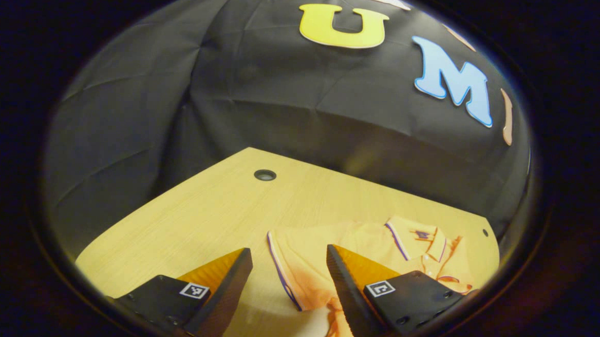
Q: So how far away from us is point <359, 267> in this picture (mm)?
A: 93 mm from the camera.
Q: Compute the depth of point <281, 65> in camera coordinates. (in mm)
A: Roughly 468 mm.
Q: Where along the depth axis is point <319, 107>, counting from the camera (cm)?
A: It's about 49.6 cm away.
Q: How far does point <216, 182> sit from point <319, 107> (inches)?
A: Somewhere around 15.5 in.
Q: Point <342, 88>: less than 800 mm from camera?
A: yes
